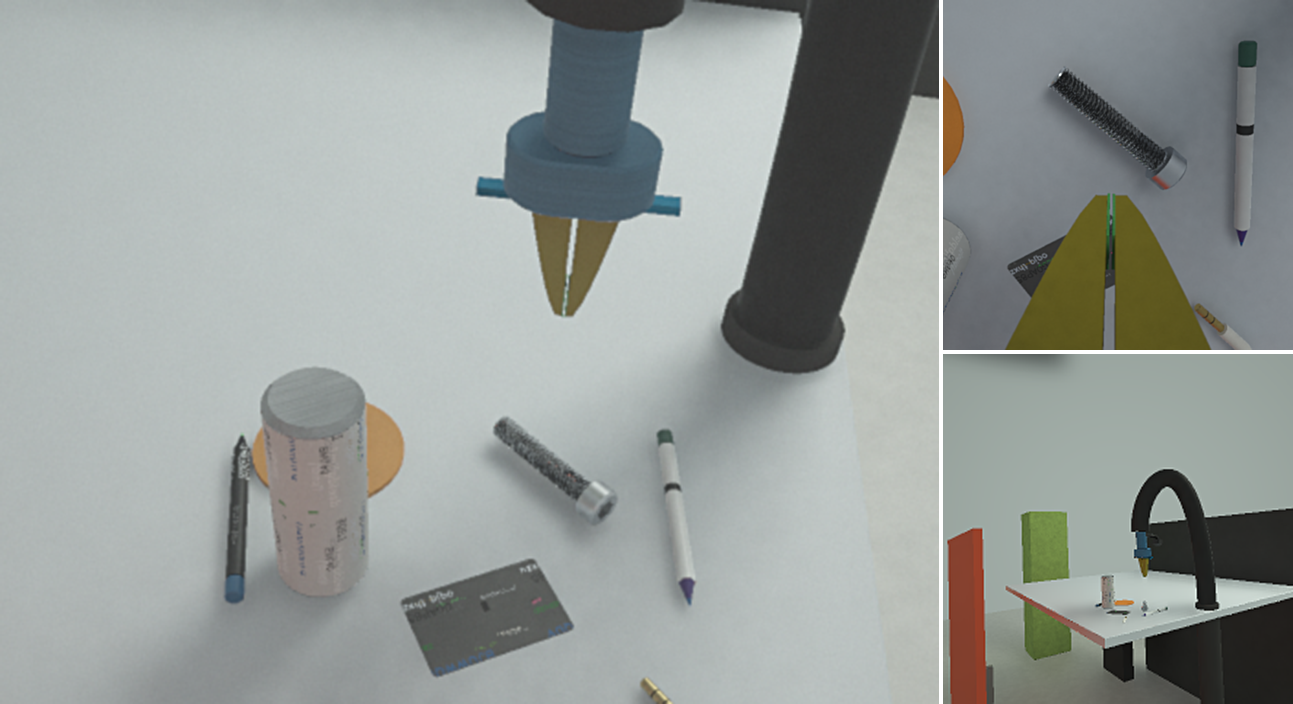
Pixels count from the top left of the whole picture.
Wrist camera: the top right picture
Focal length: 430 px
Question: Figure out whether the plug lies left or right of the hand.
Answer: right

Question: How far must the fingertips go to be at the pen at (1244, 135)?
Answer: 14.5 centimeters

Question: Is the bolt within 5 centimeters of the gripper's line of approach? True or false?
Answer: true

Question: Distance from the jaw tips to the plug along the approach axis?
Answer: 10.9 centimeters

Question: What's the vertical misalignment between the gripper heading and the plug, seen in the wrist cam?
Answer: 18.4 centimeters down

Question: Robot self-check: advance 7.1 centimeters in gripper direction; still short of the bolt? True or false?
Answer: true

